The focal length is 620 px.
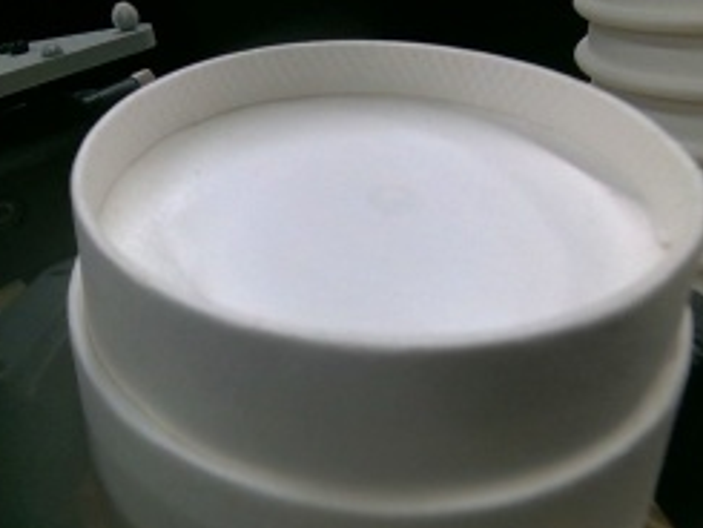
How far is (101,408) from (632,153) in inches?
2.79

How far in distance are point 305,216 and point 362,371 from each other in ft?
0.101

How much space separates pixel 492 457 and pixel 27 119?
13.0cm

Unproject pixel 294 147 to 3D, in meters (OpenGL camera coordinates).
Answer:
(-0.008, 0.016, -0.087)

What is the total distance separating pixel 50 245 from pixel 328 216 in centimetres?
9.7

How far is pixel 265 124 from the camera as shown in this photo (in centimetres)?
9.1

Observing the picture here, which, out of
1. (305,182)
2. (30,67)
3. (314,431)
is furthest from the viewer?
(30,67)

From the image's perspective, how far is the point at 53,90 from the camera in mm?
143

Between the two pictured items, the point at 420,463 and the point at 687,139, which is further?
the point at 687,139

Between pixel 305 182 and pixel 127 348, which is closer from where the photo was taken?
pixel 127 348

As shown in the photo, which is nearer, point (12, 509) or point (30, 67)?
point (12, 509)

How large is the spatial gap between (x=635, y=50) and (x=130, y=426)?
12.4cm

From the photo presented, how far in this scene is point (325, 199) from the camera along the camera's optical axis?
0.260ft

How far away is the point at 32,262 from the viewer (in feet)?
0.464

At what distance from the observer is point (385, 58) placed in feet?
0.318

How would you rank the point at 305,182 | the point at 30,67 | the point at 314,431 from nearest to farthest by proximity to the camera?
the point at 314,431 → the point at 305,182 → the point at 30,67

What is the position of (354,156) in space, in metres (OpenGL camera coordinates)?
(0.000, 0.015, -0.086)

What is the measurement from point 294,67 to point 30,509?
0.070 meters

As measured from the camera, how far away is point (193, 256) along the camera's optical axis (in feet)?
0.231

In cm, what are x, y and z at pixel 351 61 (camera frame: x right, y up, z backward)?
(0.0, 3.2, -9.7)

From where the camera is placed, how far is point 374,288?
68mm

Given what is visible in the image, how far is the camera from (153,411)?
60 mm

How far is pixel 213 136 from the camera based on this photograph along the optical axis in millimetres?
88
